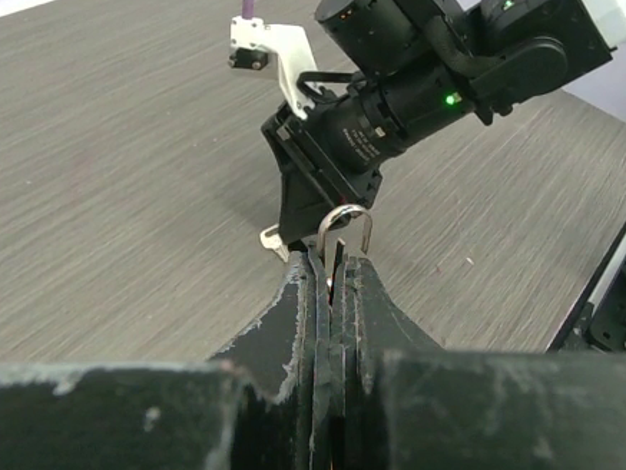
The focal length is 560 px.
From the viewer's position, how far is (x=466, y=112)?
0.353 m

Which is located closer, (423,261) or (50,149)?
(423,261)

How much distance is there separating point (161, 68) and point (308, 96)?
329 mm

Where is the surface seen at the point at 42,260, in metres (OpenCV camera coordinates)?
(-0.215, 0.019, 0.462)

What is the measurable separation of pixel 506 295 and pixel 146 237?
1.034ft

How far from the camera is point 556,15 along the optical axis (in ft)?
0.957

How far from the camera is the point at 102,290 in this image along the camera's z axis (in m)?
0.450

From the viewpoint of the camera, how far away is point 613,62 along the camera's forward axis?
27.69 inches

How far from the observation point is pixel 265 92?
64.3 centimetres

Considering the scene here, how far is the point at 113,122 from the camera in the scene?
0.579 meters

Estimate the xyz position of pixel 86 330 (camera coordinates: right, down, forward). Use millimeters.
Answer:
(-166, 69, 427)

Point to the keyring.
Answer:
(345, 209)

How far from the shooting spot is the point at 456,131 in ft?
2.086

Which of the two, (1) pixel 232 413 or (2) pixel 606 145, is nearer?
(1) pixel 232 413

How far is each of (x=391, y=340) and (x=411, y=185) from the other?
0.491m

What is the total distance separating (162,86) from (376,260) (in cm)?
31.8

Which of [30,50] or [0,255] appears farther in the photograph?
[30,50]

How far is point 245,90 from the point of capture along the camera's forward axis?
0.641m
